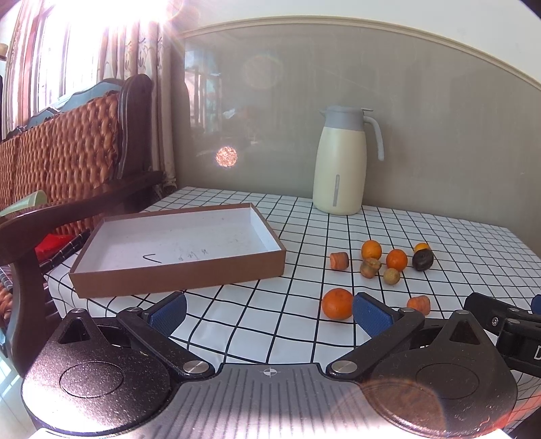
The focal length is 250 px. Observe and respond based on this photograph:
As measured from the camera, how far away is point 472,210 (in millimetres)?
629

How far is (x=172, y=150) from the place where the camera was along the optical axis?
2.567 feet

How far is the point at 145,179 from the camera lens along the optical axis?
69.0 centimetres

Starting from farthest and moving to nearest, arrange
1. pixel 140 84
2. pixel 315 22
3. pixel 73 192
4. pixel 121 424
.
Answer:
1. pixel 73 192
2. pixel 140 84
3. pixel 315 22
4. pixel 121 424

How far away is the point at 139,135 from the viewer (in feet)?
2.235

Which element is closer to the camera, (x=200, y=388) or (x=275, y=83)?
(x=200, y=388)

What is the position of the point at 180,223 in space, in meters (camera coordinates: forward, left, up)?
(0.509, 0.190, 0.021)

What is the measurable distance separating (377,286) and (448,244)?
0.947 feet

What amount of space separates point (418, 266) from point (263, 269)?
0.272m

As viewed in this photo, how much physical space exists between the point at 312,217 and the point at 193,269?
347mm

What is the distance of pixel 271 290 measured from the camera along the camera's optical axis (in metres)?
0.353

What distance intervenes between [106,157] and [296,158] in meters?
0.584

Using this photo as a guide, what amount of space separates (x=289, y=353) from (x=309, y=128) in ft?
2.008

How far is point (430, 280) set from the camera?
37.1 cm

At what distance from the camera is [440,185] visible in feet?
2.081

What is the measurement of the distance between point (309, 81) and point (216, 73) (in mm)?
291

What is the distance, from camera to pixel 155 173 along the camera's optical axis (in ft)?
2.405

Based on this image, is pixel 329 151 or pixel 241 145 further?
pixel 241 145

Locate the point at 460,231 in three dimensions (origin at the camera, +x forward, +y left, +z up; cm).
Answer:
(55.5, -52.1, 0.6)

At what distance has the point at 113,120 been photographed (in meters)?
0.610

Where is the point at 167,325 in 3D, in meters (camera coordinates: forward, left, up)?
(0.108, 0.049, -0.044)

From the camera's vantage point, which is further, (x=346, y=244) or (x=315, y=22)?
(x=315, y=22)

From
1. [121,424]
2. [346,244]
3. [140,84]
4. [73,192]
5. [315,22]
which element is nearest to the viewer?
[121,424]
